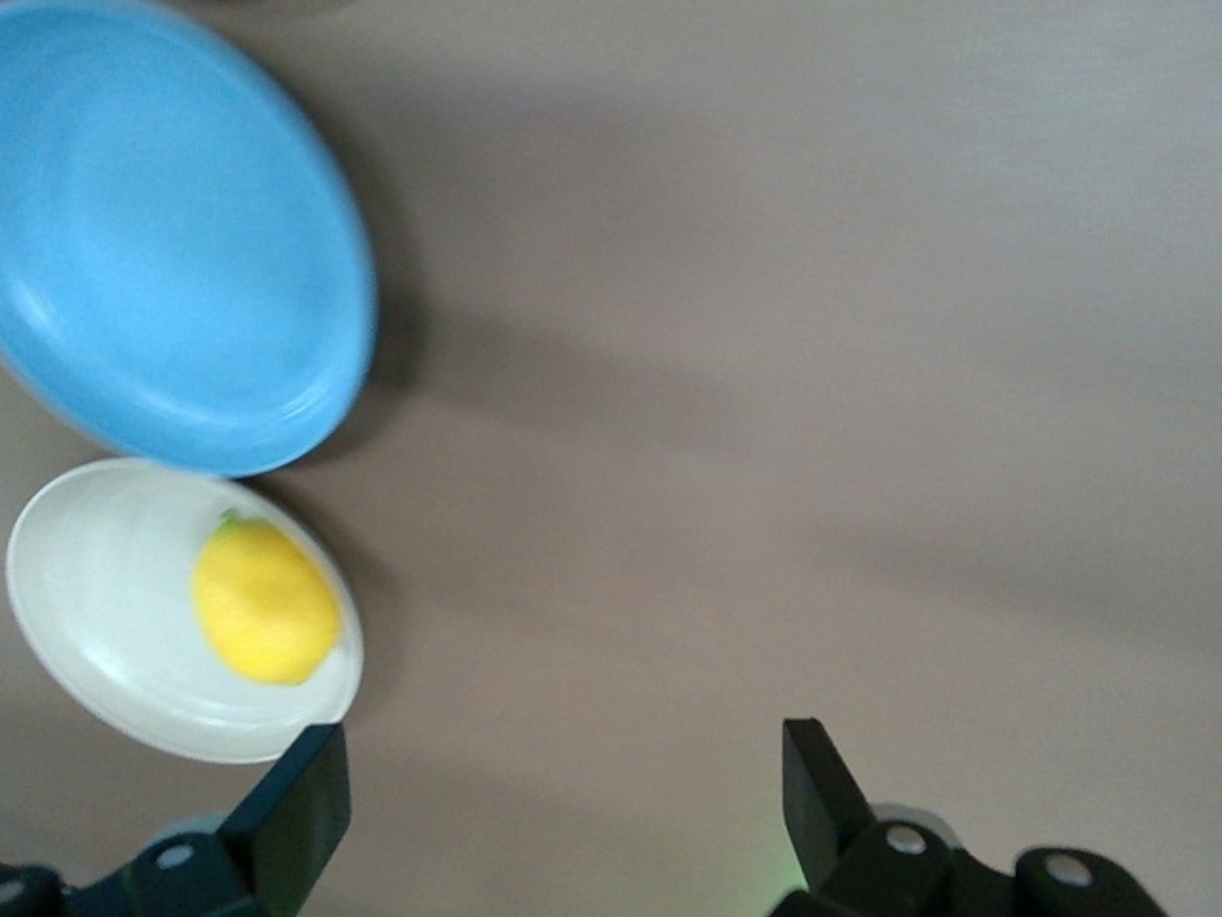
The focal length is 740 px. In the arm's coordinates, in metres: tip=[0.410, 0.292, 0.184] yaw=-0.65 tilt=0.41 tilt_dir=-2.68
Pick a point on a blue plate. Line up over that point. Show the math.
Blue plate: pixel (188, 268)
Going straight down, the gripper lands at: (665, 407)
Gap right in the image: about -0.214 m
Gap up in the image: about 0.055 m
Image right, in the arm's axes = (cos(yaw), sin(yaw)) = (cos(-0.65), sin(-0.65)) = (0.796, -0.605)
Image up, in the arm's axes = (-sin(yaw), cos(yaw)) = (0.605, 0.796)
Move = gap right * image right + gap up * image up = -0.214 * (0.796, -0.605) + 0.055 * (0.605, 0.796) = (-0.137, 0.173) m
Goal = tip + move = (0.410, 0.292) + (-0.137, 0.173) = (0.273, 0.465) m
Length of the move = sqrt((-0.137)^2 + 0.173^2) = 0.221 m
Lined up to begin with (within 0.02 m)? 0.221 >= 0.02, so no
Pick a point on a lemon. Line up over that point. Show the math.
Lemon: pixel (264, 602)
Going straight down, the gripper lands at: (665, 407)
Gap right in the image: about -0.190 m
Gap up in the image: about -0.100 m
Image right, in the arm's axes = (cos(yaw), sin(yaw)) = (cos(-0.65), sin(-0.65)) = (0.796, -0.605)
Image up, in the arm's axes = (-sin(yaw), cos(yaw)) = (0.605, 0.796)
Move = gap right * image right + gap up * image up = -0.190 * (0.796, -0.605) + (-0.100) * (0.605, 0.796) = (-0.212, 0.035) m
Goal = tip + move = (0.410, 0.292) + (-0.212, 0.035) = (0.198, 0.327) m
Length of the move = sqrt((-0.212)^2 + 0.035^2) = 0.215 m
Lined up to begin with (within 0.02 m)? 0.215 >= 0.02, so no
